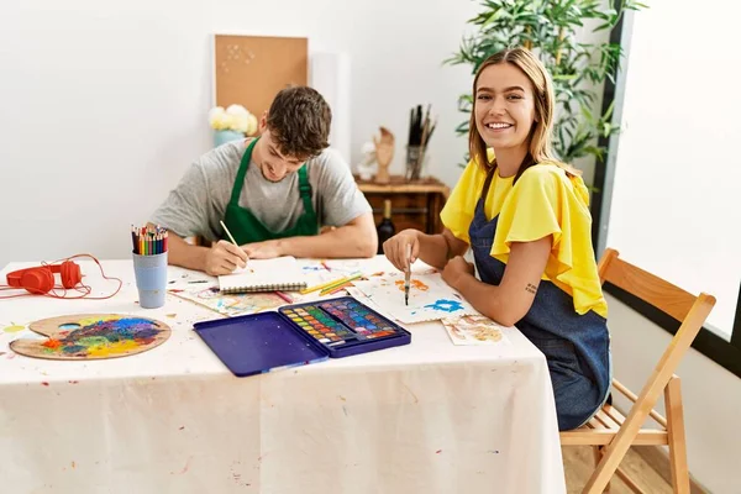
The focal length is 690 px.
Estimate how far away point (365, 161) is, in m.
3.205
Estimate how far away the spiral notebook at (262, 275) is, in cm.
173.1
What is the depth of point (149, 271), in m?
1.534
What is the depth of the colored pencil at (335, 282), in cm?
175.8
